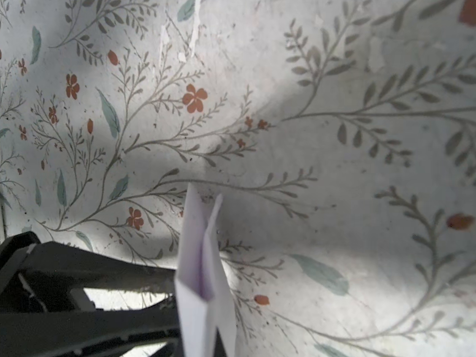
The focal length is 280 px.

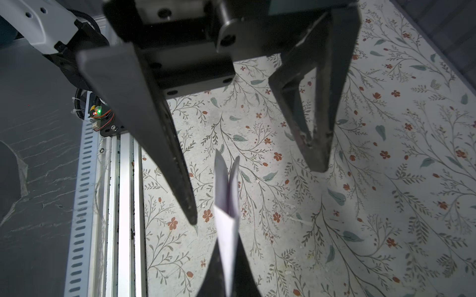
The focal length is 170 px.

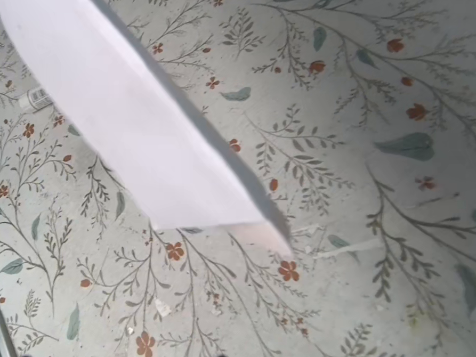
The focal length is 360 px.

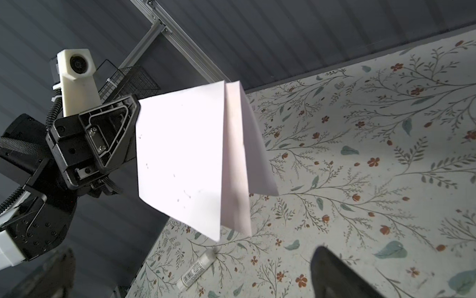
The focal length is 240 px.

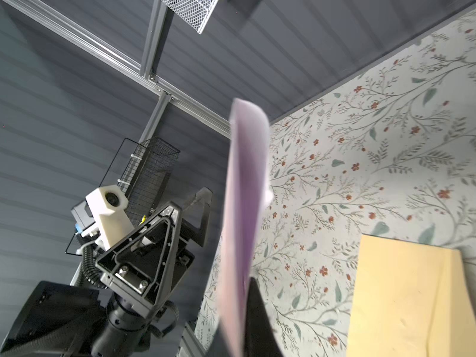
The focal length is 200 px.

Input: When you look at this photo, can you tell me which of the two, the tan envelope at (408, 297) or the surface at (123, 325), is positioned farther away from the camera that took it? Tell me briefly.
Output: My answer is the tan envelope at (408, 297).
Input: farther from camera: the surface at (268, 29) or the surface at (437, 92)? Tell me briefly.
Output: Probably the surface at (268, 29).
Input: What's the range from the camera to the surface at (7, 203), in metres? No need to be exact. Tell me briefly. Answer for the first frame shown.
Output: I'd say 0.28 m.
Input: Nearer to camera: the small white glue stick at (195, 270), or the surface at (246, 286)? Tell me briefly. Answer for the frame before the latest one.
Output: The surface at (246, 286) is closer to the camera.
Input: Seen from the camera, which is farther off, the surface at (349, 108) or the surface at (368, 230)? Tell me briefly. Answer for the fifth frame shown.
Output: It's the surface at (349, 108).
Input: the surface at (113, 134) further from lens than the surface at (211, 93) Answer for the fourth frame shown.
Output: yep
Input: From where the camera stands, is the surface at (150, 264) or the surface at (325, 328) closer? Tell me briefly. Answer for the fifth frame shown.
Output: I'd say the surface at (150, 264).
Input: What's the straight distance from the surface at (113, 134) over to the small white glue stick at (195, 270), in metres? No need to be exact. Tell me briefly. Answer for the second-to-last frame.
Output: Best guess: 0.37 m.
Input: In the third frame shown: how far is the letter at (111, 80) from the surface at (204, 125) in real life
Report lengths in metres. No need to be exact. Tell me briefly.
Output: My estimate is 0.03 m.
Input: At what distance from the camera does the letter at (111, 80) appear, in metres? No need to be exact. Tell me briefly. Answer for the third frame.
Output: It's about 0.09 m away.
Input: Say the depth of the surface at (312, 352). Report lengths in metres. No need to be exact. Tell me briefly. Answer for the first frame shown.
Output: Roughly 0.14 m.
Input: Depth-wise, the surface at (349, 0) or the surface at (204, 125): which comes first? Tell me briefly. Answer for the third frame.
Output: The surface at (204, 125) is in front.
